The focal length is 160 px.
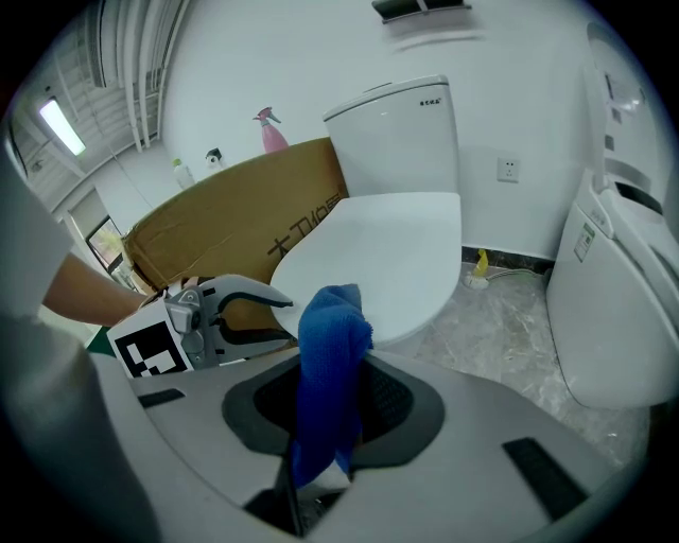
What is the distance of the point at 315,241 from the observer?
399mm

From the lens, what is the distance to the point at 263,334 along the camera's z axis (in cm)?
19.0

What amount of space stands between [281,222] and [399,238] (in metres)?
0.293

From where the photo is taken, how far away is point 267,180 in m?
0.341

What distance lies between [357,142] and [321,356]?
53.0cm

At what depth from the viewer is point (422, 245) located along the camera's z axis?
0.850 feet

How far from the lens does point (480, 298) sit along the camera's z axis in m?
0.544

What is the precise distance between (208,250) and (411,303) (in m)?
0.366

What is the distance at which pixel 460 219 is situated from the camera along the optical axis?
26.8 centimetres

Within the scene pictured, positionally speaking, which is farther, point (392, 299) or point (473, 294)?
point (473, 294)

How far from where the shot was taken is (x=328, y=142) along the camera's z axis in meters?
0.463

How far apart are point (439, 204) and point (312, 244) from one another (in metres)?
0.316

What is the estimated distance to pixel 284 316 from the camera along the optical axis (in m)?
0.243

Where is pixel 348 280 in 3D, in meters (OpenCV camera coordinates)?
(0.015, 0.016, 0.264)

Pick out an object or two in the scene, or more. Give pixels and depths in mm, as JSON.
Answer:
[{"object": "toilet lid", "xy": [398, 254], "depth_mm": 267}, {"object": "cardboard box", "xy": [229, 228], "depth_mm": 295}, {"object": "toilet tank", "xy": [392, 144], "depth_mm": 354}]

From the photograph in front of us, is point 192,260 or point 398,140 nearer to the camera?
point 192,260

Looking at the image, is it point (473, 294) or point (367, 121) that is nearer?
point (367, 121)

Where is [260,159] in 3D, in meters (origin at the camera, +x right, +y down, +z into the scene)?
(-0.183, -0.259, 0.310)
